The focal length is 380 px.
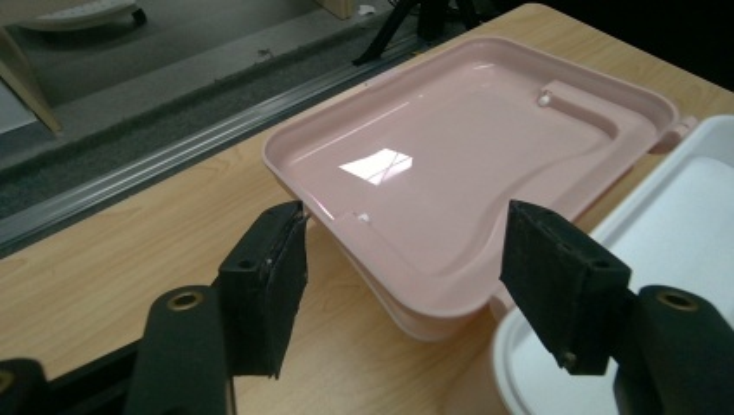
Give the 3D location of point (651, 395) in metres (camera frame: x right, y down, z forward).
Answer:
(0.044, 0.029, 0.058)

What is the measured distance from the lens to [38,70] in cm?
135.9

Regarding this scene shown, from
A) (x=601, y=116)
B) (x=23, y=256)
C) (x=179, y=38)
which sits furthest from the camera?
(x=179, y=38)

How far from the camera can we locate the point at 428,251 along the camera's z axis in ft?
0.646

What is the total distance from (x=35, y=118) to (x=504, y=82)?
1383 mm

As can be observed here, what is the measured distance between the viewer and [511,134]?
25.4cm

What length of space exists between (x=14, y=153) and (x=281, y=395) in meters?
1.357

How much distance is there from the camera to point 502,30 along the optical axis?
0.495 meters

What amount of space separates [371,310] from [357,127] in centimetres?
13.1

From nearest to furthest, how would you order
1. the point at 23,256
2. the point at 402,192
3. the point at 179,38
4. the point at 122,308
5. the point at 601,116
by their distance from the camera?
1. the point at 402,192
2. the point at 601,116
3. the point at 122,308
4. the point at 23,256
5. the point at 179,38

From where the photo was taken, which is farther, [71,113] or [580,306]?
[71,113]

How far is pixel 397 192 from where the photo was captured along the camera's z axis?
225 millimetres

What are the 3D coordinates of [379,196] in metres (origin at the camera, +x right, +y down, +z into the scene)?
(0.007, -0.007, 0.223)

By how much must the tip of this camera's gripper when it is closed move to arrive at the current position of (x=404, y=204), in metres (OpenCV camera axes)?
(0.012, -0.009, 0.105)

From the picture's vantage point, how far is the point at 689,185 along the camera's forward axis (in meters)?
0.215

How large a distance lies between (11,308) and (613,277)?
0.361 metres

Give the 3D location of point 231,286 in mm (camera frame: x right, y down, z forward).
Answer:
(-25, 14, 69)

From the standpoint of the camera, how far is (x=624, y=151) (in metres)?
0.223

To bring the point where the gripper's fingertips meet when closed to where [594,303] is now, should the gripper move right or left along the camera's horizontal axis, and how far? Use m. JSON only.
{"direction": "right", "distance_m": 0.033}

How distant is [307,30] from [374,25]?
0.924 ft

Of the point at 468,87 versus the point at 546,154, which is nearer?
the point at 546,154

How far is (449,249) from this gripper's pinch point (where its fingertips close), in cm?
9.1

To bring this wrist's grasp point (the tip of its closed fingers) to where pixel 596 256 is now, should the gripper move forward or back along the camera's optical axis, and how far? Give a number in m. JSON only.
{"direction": "back", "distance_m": 0.043}

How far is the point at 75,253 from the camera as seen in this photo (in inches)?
11.48

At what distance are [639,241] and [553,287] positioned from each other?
162 millimetres

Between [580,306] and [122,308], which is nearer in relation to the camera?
[580,306]

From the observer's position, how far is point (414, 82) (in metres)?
0.281
